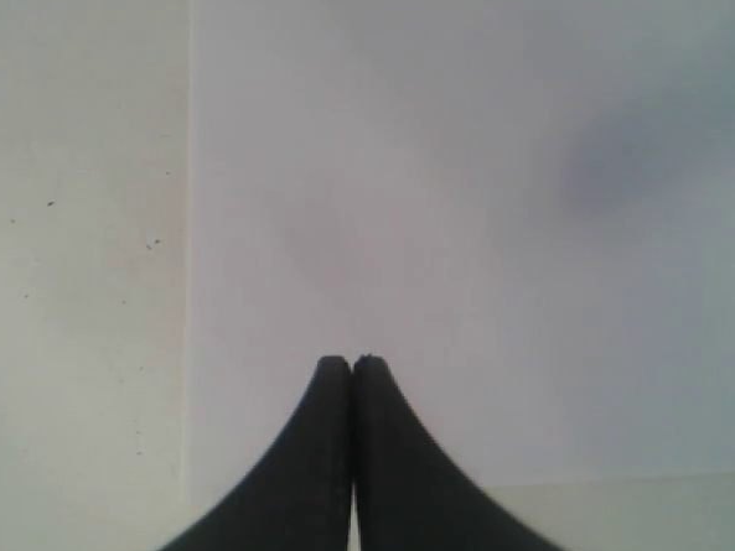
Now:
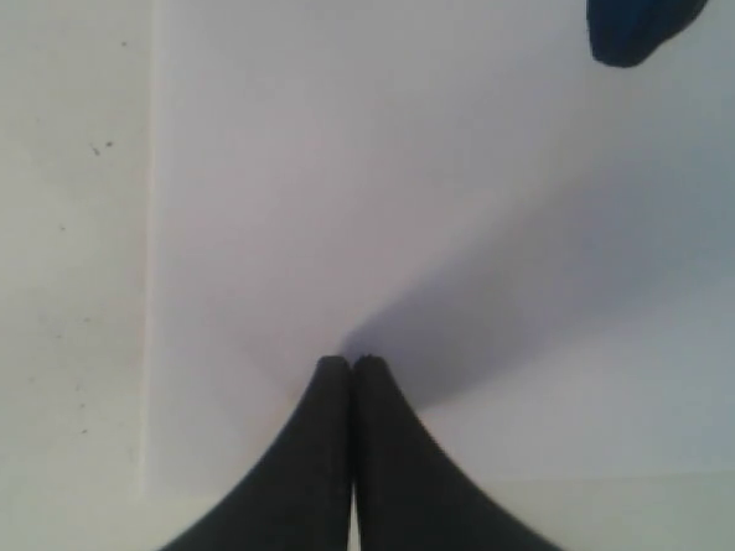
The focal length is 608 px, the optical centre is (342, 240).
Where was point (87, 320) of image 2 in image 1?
[142, 369]
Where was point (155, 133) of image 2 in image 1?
[190, 232]
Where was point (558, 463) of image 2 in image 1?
[508, 473]
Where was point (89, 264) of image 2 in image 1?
[144, 328]
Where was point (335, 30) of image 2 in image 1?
[316, 153]
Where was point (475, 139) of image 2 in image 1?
[424, 224]
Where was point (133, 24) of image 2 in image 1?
[174, 158]
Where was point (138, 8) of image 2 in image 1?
[177, 147]
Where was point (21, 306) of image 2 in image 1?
[95, 361]
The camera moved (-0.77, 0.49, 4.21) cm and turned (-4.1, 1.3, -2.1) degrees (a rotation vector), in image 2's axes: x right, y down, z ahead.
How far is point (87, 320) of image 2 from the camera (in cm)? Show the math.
Match in image 1: (142, 369)
Lens distortion: small
Without the rotation = (142, 369) rotated by (4.1, -1.3, 2.1) degrees = (125, 317)
Disparity in x = 125 − 87 = 38 px
Pixels from centre = 125 − 342 = -217 px
Depth = (focal length × move right − pixels from centre × move ahead) ÷ disparity = (608 × (-0.77) − (-217) × 4.21) ÷ 38 = (-468.16 − (-913.57)) ÷ 38 = 445.41 ÷ 38 = 11.7 cm
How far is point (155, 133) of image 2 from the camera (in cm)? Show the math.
Match in image 1: (190, 232)
Lens distortion: small
Without the rotation = (190, 232) rotated by (4.1, -1.3, 2.1) degrees = (176, 182)
Disparity in y = 182 − 133 = 49 px
Pixels from centre = 182 − 240 = -58 px
Depth = (focal length × move down − pixels from centre × move ahead) ÷ disparity = (608 × 0.49 − (-58) × 4.21) ÷ 49 = (297.92 − (-244.18)) ÷ 49 = 542.1 ÷ 49 = 11.1 cm
